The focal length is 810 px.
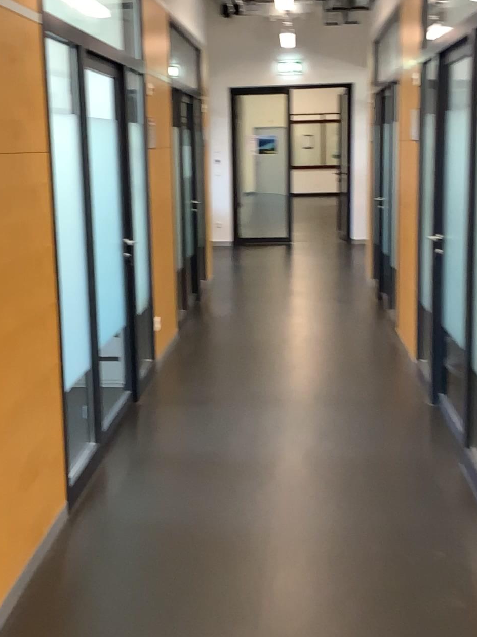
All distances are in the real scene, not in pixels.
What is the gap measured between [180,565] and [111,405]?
1.45m

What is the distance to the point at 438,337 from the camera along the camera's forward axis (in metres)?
4.98

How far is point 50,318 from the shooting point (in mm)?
3303

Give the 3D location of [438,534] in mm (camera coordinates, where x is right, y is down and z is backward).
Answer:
(794, 857, -3317)

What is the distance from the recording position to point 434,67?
4.85 m

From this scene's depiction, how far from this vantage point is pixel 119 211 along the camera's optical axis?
4592mm

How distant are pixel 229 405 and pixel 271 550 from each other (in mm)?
1764

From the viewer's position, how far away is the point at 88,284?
397cm

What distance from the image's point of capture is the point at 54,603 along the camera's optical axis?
114 inches

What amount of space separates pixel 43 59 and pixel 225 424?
231 cm

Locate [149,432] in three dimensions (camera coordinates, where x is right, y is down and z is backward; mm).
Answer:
(-496, 628, -4542)

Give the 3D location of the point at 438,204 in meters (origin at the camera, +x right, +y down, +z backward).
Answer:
(1.19, -0.68, -4.82)

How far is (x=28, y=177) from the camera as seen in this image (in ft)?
9.78

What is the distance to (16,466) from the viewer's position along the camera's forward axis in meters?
2.92

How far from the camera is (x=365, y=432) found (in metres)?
4.43

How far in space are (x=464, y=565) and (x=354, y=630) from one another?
596mm
